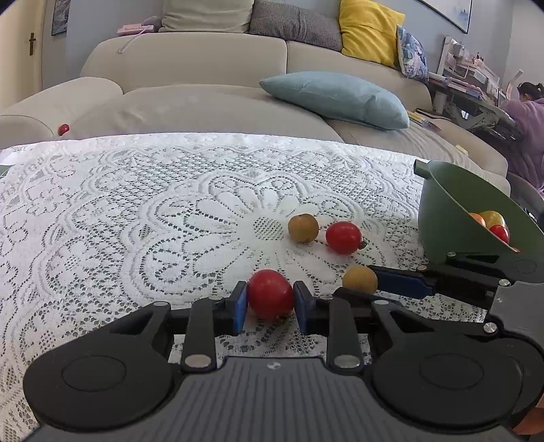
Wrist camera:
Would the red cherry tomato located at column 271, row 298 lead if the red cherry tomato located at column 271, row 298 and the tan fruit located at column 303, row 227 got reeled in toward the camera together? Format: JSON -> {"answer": "yes"}
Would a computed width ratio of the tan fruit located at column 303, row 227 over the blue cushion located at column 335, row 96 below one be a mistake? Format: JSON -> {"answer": "no"}
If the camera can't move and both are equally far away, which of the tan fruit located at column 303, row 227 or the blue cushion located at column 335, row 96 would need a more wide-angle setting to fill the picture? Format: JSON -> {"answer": "the blue cushion"}
